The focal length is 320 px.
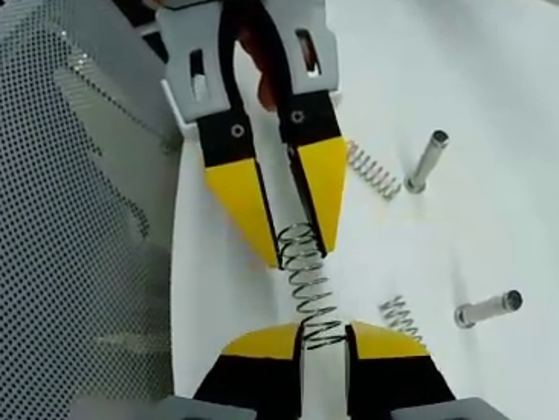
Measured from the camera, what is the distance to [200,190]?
23.7cm

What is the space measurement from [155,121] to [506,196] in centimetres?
31.8

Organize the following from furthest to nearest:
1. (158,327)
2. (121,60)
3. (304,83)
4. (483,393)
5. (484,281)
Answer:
(158,327)
(121,60)
(484,281)
(483,393)
(304,83)

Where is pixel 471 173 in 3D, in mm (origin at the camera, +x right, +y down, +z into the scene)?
(153, -28, 226)

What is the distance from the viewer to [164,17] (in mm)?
123

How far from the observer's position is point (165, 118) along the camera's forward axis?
29.3cm

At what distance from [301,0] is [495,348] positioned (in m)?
0.236

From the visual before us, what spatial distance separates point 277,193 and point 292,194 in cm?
1.1

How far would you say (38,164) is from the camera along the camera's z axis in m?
0.166

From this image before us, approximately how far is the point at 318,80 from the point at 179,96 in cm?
6.0

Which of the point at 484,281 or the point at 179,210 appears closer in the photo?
the point at 484,281

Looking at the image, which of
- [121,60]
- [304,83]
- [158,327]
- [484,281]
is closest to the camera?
[304,83]

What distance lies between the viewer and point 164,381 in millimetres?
252

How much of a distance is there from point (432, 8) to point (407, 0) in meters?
0.038

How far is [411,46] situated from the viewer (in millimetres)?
302

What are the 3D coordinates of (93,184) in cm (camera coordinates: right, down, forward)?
(-14.4, -1.7, 22.0)

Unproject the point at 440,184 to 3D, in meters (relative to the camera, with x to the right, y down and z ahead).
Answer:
(0.122, -0.019, 0.224)

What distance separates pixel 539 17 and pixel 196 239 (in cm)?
63.7

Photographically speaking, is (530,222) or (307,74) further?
(530,222)

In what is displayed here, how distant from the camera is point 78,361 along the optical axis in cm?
16.7

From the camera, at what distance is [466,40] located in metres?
0.310

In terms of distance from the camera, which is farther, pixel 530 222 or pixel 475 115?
pixel 475 115

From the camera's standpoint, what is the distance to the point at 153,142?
29.1cm
